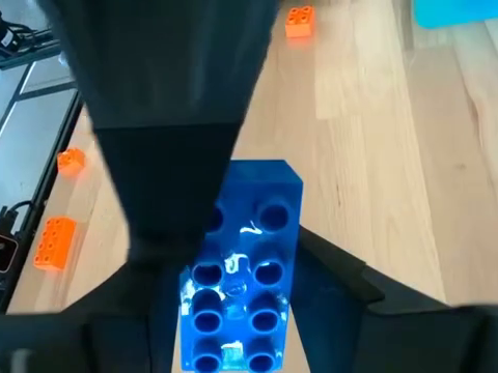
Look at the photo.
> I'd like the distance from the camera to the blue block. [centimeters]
9.1 cm
